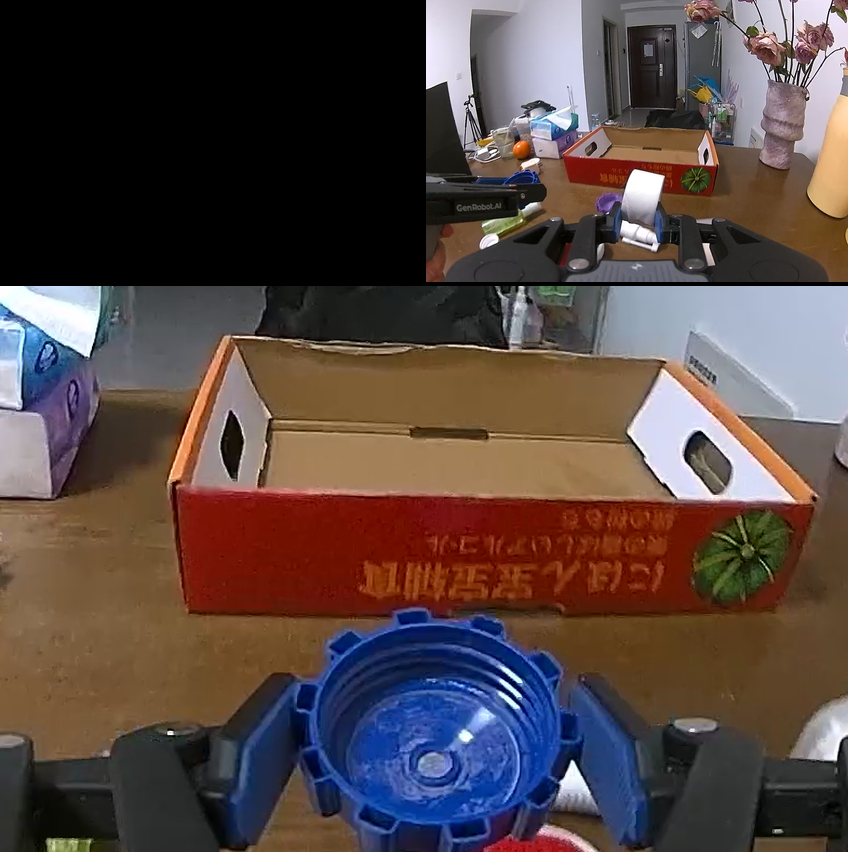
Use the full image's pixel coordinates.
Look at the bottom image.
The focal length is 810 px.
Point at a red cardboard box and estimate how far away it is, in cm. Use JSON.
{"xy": [445, 574], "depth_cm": 39.0}
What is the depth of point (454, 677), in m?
0.161
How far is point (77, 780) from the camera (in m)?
0.094
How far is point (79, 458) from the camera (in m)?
0.518
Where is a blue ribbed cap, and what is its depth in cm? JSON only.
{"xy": [434, 736], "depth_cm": 15.2}
